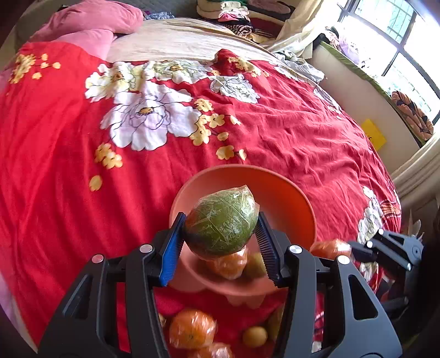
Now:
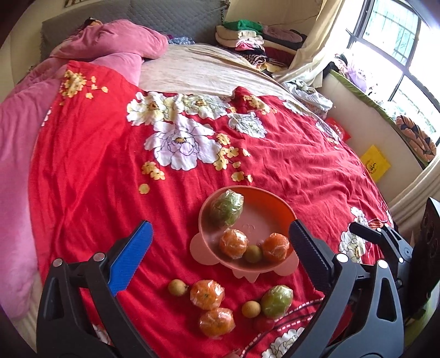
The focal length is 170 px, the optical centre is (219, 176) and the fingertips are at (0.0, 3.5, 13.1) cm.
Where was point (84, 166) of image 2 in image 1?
[31, 163]
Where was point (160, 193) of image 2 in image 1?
[115, 187]
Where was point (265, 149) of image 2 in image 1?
[260, 116]
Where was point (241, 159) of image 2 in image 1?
[229, 128]
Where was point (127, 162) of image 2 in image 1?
[78, 149]
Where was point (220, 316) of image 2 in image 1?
[214, 356]
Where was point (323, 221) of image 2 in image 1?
[339, 208]
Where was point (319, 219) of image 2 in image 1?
[334, 205]
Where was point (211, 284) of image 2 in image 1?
[196, 320]
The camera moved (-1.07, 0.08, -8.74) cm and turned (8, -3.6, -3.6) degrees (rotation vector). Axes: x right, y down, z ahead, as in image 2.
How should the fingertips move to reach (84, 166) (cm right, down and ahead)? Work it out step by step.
In image 1: (31, 163)
Lens distortion: too large to triangulate
Estimated depth ≈ 21.8 cm
Right of the camera ≈ -22.7 cm
Down from the camera ≈ -1.6 cm
Offset = (right, down, depth) - fingertips = (-22.7, -1.6, 21.8) - (0.0, 3.5, 13.1) = (-22.7, -5.1, 8.7) cm
Between the fingers? no
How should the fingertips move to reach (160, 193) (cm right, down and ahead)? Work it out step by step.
In image 1: (115, 187)
Lens distortion: too large to triangulate
Estimated depth ≈ 24.2 cm
Right of the camera ≈ -8.9 cm
Down from the camera ≈ 2.6 cm
Offset = (right, down, depth) - fingertips = (-8.9, 2.6, 24.2) - (0.0, 3.5, 13.1) = (-8.9, -0.9, 11.1) cm
Between the fingers? no
